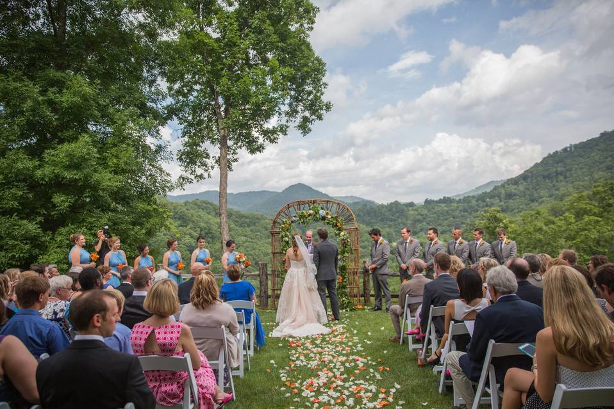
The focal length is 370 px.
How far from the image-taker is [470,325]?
3.71 metres

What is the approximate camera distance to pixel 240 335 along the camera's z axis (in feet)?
17.7

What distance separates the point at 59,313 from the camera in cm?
373

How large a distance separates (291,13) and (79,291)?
13365mm

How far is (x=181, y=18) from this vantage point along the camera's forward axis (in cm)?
1310

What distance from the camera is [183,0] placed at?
13.9 m

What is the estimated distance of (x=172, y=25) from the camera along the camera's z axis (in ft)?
43.1

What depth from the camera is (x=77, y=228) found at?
9937 millimetres

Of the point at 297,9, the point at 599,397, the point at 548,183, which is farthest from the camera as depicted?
the point at 548,183

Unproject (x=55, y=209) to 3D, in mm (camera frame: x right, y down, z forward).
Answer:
(-6757, 139, 10063)

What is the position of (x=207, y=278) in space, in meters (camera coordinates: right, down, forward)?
(-1.12, 0.83, 4.21)

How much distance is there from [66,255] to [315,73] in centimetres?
1093

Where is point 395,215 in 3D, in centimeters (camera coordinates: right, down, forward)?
(730, 90, 3080)

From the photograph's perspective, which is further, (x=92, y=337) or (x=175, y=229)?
(x=175, y=229)

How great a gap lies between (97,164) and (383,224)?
2251 cm

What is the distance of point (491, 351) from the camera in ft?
9.79

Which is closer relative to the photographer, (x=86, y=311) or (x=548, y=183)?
(x=86, y=311)

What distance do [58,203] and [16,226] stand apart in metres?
1.05

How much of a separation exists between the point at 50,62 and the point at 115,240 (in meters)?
6.95

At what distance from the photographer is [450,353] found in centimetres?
378

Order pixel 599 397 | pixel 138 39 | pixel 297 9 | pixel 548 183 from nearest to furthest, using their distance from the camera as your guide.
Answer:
pixel 599 397 → pixel 138 39 → pixel 297 9 → pixel 548 183

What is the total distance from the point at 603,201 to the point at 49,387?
3401 cm

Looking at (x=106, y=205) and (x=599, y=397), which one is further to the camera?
(x=106, y=205)
